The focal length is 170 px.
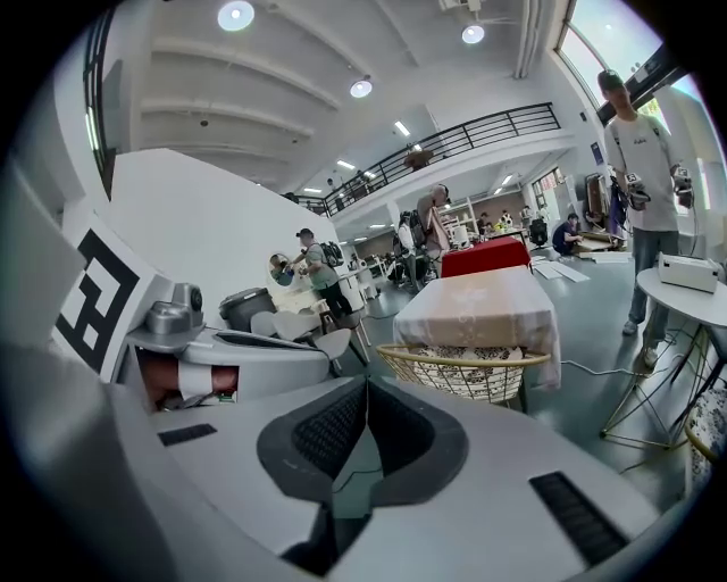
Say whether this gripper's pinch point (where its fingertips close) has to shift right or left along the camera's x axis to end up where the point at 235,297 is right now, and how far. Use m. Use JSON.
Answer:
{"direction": "left", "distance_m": 1.360}

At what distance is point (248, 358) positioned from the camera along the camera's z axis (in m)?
0.077

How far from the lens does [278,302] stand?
2338 mm

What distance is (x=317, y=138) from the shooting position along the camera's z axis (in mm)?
4197

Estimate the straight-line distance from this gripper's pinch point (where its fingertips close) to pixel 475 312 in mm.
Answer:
613

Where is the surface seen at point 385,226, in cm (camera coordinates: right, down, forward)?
(63.5, -225.0, 574.1)

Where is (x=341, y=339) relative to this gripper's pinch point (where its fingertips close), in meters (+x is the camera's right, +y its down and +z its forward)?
(-0.194, 0.318, 1.182)

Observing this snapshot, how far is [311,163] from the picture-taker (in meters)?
4.788

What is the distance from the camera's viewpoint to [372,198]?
4630 mm

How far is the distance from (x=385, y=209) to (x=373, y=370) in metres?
4.695

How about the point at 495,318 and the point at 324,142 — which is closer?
the point at 495,318

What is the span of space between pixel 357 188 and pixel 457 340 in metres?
5.608

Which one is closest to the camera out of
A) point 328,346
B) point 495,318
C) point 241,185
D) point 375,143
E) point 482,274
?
point 495,318

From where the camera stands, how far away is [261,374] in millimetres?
81

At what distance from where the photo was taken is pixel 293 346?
5.55 inches

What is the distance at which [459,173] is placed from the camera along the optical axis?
3358mm

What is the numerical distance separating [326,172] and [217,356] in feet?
22.035

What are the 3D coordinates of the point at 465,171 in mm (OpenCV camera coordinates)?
(2326, -2866, 3267)

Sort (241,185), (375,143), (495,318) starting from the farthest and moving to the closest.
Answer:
1. (375,143)
2. (241,185)
3. (495,318)

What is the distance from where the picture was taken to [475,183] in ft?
12.933

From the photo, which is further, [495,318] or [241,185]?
[241,185]

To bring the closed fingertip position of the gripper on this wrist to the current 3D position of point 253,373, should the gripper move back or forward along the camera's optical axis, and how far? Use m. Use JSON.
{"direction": "back", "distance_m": 0.029}

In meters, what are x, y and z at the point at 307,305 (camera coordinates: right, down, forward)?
(-0.991, 0.229, 2.730)

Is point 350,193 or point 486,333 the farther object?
point 350,193

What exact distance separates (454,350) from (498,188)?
6257mm

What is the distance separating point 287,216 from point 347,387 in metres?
3.622

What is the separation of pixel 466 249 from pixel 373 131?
505.6cm
